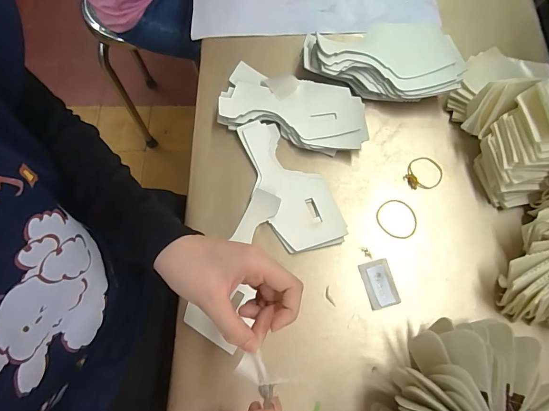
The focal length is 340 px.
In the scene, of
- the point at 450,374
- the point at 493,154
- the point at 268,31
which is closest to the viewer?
the point at 450,374

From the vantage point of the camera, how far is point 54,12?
1288 millimetres

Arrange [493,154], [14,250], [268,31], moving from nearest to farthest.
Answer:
[14,250] < [493,154] < [268,31]

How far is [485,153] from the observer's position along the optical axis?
0.411 metres

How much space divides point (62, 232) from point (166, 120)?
1.060 metres

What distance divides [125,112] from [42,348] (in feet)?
3.625

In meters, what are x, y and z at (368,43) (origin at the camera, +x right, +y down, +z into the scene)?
(0.129, -0.223, 0.459)

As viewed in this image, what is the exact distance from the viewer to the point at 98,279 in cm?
33.3

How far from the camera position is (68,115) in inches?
14.54

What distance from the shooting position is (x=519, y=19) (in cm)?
49.7

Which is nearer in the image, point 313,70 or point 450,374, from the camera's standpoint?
point 450,374

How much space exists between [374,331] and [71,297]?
1.024 ft

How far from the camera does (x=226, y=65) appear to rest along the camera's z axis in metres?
0.502

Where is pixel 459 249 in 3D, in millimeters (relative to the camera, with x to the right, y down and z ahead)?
(228, 55, 408)

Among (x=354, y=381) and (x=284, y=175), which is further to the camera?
(x=284, y=175)

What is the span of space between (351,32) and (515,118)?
0.257 meters

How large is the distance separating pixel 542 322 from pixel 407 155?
9.71 inches

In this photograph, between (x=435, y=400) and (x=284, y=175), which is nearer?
(x=435, y=400)

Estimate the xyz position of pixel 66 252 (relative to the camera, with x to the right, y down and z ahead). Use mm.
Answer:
(-176, 40, 292)

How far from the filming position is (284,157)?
44.9cm

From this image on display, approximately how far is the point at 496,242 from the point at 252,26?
452mm

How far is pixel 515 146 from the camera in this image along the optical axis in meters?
0.384

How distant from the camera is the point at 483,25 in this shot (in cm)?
50.6
